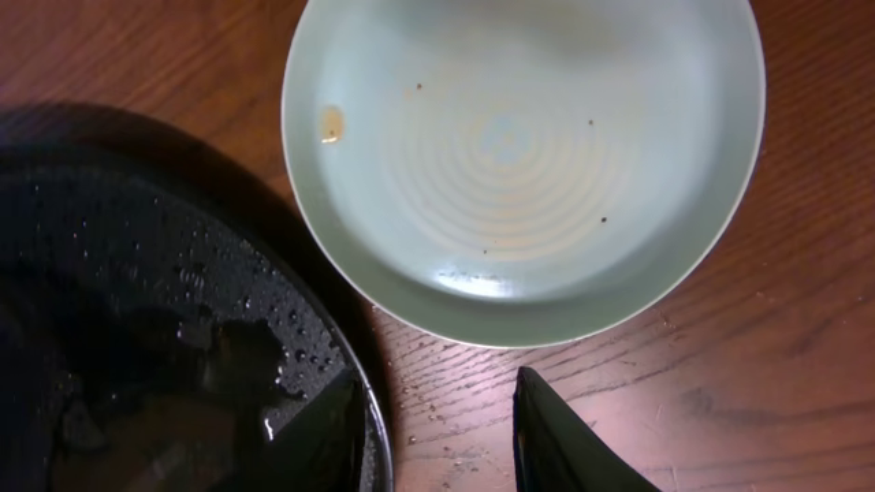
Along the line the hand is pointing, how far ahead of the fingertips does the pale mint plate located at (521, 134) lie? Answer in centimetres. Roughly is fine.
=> 13 centimetres ahead.
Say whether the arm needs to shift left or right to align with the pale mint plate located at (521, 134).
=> Right, I think.
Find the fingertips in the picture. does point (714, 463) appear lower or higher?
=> Point (714, 463) is lower in the picture.
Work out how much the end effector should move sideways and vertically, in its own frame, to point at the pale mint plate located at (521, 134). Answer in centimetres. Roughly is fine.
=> It's 4 centimetres to the right and 3 centimetres up in the gripper's frame.
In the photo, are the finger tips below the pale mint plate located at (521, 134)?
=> Yes.
